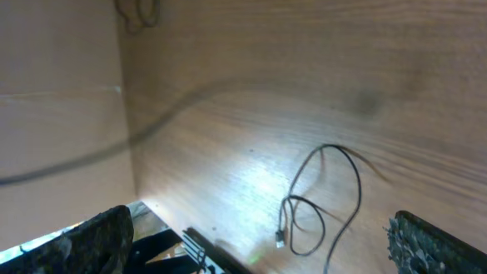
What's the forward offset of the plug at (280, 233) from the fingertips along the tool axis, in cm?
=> about 27.1 centimeters
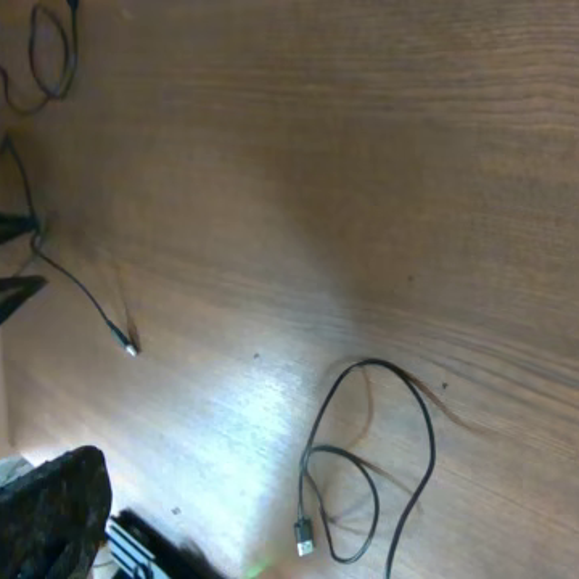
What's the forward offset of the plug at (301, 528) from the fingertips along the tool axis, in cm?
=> about 25.6 centimeters
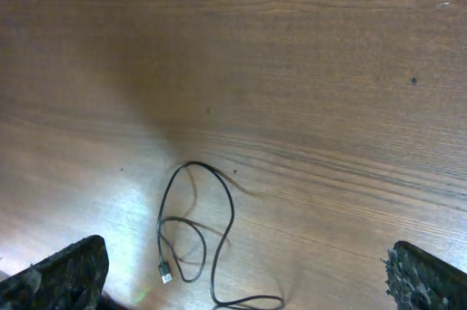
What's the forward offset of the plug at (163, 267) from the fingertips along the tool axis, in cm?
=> about 24.5 centimeters
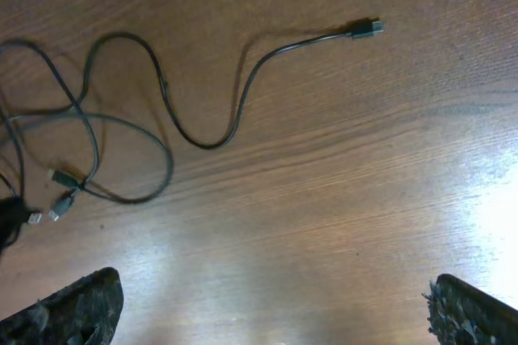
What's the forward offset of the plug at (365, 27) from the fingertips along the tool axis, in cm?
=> about 19.5 centimeters
